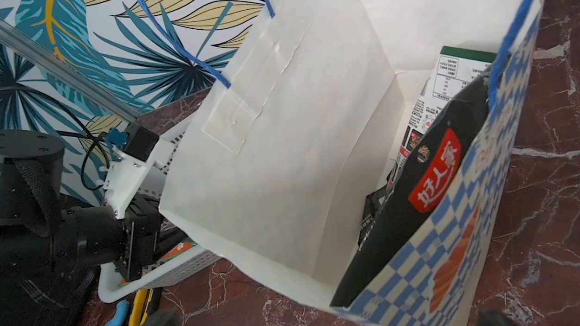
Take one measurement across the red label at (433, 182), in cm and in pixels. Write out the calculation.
Actual span ≈ 4.3 cm
Endpoints: (418, 211), (458, 139)
Apparent span = √((458 − 418)² + (211 − 139)²) = 82 px
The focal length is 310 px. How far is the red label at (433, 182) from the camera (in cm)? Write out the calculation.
Distance = focal length × actual span ÷ apparent span = 310 × 4.3 ÷ 82 = 16.3 cm
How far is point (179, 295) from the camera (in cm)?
53.3
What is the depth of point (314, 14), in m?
0.32
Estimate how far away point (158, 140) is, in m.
0.35
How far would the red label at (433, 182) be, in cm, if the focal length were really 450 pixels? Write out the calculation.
Distance = focal length × actual span ÷ apparent span = 450 × 4.3 ÷ 82 = 23.6 cm
